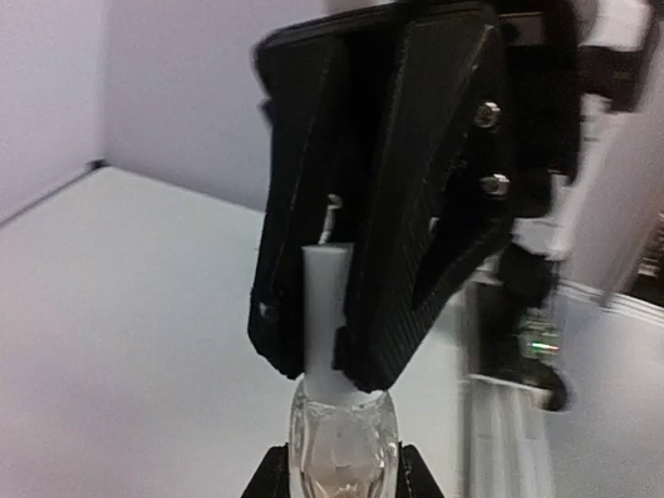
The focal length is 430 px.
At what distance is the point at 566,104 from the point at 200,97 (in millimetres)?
683

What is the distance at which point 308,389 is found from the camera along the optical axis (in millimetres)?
84

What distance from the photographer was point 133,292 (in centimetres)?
50.9

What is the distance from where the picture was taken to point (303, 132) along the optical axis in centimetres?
9.5

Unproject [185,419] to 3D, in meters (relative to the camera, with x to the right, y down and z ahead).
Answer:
(-0.143, 0.166, 0.378)

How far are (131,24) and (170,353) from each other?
577 mm

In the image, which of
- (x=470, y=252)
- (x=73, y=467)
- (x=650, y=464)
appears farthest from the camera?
(x=650, y=464)

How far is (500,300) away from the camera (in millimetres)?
555

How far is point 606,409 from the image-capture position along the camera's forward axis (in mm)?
491

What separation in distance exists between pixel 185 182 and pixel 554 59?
0.75 metres

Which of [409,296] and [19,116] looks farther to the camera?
[19,116]

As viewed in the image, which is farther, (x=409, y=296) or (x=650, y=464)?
(x=650, y=464)

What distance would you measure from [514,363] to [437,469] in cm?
20.9

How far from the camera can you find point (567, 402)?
48.9 cm

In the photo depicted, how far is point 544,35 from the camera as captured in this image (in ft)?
0.33

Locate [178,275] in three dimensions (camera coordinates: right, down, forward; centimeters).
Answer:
(-21.2, 3.7, 56.5)

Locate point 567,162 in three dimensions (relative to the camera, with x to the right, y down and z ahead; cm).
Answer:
(7.7, -2.8, 12.3)

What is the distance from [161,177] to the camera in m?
0.77

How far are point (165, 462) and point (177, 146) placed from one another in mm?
569

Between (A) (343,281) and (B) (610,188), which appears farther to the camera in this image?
(B) (610,188)

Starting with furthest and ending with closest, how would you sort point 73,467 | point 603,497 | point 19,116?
point 19,116
point 603,497
point 73,467

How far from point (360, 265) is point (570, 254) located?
0.76 meters

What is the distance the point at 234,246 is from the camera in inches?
25.81
